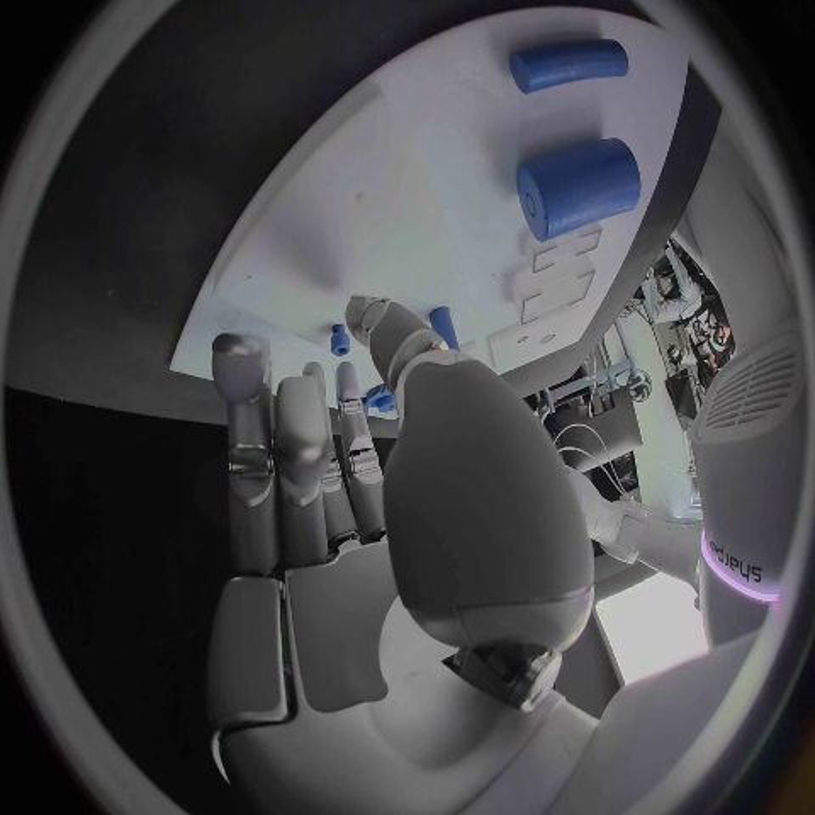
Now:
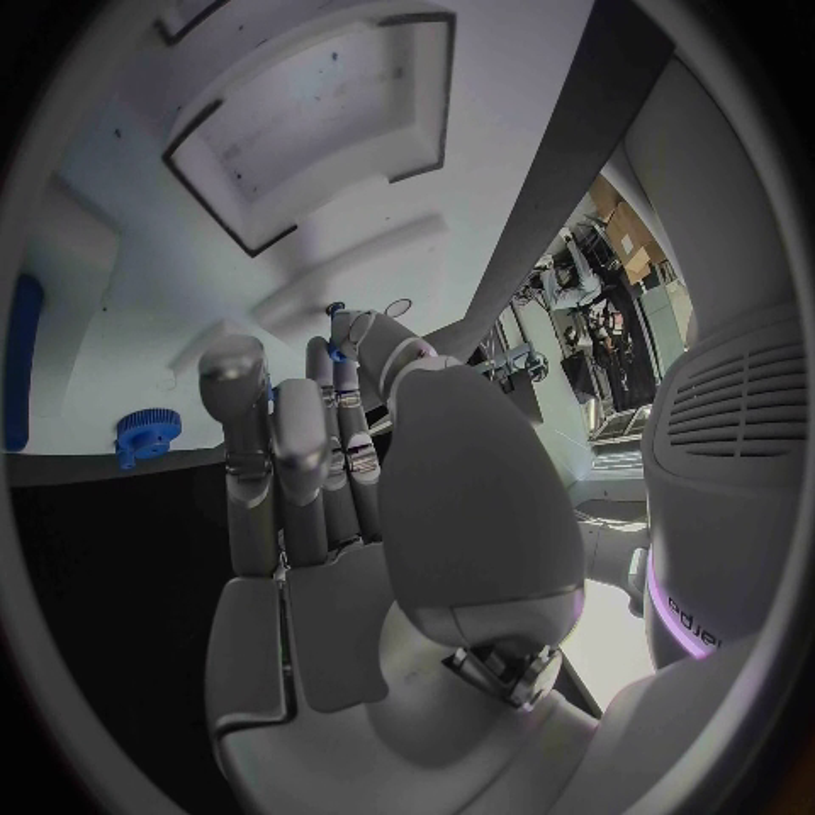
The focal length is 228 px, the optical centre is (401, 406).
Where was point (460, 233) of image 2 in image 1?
[581, 303]
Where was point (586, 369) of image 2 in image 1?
[690, 390]
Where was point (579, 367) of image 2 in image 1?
[683, 388]
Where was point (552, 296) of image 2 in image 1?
[654, 308]
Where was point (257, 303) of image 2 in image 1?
[491, 333]
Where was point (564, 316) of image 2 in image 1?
[667, 330]
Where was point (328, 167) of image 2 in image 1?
[552, 302]
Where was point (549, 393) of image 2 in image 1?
[650, 414]
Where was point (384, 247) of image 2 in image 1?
[551, 315]
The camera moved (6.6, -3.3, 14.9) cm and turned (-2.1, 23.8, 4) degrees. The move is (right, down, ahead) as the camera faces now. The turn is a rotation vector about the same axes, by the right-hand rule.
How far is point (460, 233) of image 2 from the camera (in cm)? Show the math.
Match in image 1: (581, 303)
Lens distortion: too large to triangulate
Estimated depth ≈ 12.0 cm
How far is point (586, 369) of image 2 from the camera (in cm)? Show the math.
Match in image 1: (690, 390)
Lens distortion: too large to triangulate
Estimated depth ≈ 236.7 cm
